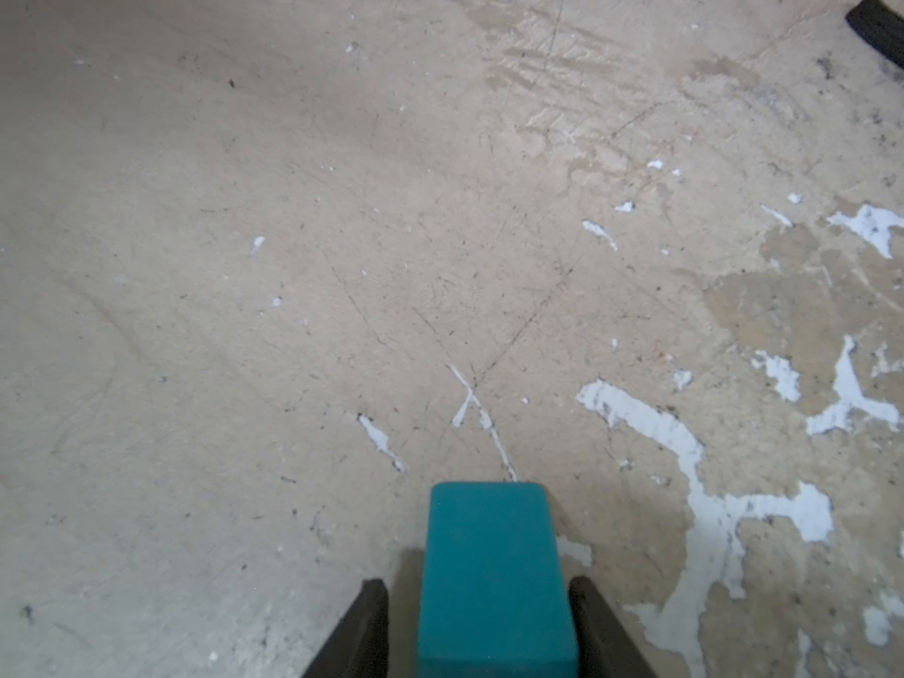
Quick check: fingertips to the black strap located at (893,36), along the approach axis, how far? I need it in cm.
Roughly 12.4 cm.

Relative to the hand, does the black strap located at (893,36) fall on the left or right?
Right.

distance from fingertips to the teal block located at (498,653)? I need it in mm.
Roughly 22 mm.

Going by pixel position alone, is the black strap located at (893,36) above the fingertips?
Yes.

